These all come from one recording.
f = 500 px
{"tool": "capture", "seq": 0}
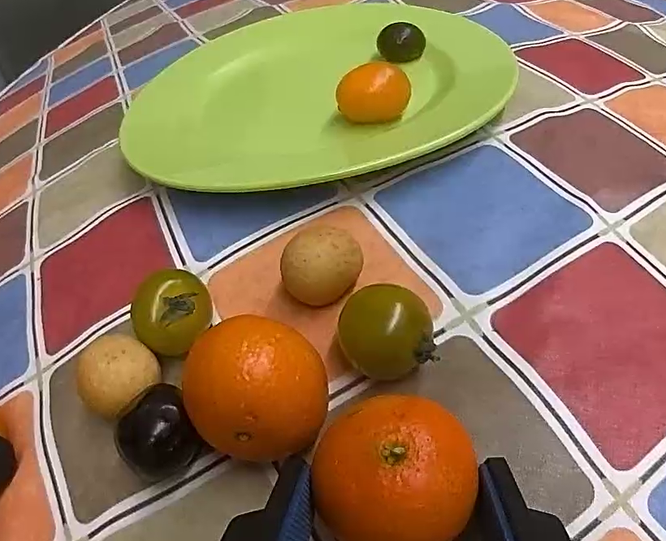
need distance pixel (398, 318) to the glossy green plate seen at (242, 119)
17.4 centimetres.
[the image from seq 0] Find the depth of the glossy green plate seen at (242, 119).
26.5 centimetres.
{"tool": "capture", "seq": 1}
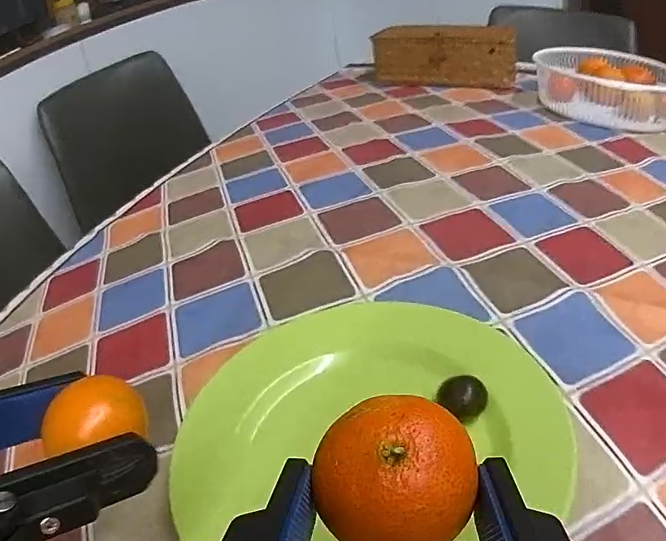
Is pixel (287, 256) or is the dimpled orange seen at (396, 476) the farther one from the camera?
Pixel (287, 256).
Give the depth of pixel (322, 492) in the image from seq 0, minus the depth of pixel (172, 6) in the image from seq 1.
-107.2 centimetres.
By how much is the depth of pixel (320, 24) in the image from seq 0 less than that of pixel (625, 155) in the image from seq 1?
21.4 centimetres.
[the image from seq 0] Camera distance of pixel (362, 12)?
32.4 centimetres.
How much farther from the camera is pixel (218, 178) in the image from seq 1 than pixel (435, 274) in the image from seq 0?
45.5 centimetres.
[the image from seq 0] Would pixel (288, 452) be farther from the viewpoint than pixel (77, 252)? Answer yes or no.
No.
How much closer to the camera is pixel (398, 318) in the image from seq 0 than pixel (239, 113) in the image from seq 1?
134.9 centimetres.
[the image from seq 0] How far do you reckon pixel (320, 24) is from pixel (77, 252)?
22.2 centimetres.
